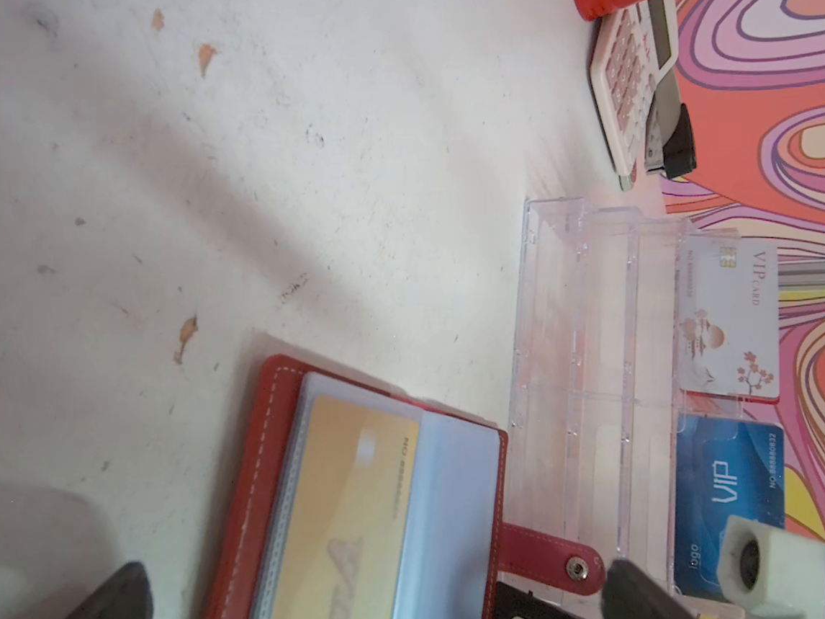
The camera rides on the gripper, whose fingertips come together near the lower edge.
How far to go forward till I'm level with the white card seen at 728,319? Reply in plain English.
0.186 m from the fingertips.
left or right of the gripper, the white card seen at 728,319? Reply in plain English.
Right, no doubt.
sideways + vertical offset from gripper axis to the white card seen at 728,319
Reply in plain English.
Move the gripper 0.207 m right and 0.040 m down.
